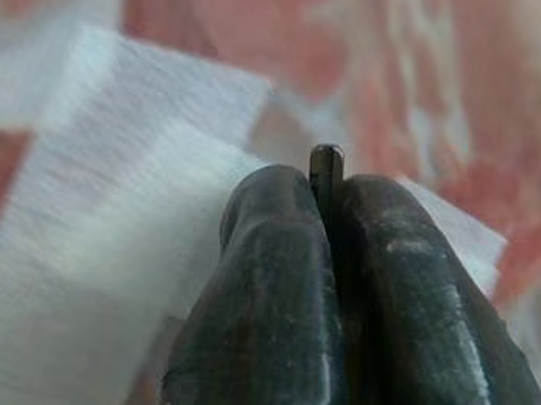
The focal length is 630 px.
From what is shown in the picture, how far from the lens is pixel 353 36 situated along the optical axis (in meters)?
0.12

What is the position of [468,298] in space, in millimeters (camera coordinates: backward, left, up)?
(-66, -21, -10)

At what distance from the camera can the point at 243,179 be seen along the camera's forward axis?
0.377 ft

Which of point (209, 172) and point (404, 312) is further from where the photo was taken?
point (209, 172)

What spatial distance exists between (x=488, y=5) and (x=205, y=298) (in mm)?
90

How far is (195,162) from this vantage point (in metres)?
0.11

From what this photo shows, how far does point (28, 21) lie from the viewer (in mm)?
96

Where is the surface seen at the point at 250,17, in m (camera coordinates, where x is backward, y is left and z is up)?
(-0.108, 0.004, 0.033)

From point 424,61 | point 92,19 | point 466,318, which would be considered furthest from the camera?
point 424,61

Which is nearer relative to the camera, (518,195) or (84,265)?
(84,265)

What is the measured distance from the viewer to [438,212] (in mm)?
135

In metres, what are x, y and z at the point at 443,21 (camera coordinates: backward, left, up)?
(-0.121, -0.034, 0.036)

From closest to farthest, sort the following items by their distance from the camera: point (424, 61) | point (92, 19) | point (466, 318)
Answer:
point (466, 318)
point (92, 19)
point (424, 61)

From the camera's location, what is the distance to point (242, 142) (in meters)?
0.11

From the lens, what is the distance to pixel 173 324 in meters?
0.12

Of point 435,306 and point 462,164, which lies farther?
point 462,164

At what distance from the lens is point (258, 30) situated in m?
0.11

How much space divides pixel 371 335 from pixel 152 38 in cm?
6.4

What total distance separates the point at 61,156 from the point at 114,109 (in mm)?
12

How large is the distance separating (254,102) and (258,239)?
46mm

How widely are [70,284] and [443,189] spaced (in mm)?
78

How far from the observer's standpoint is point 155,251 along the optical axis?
115 millimetres
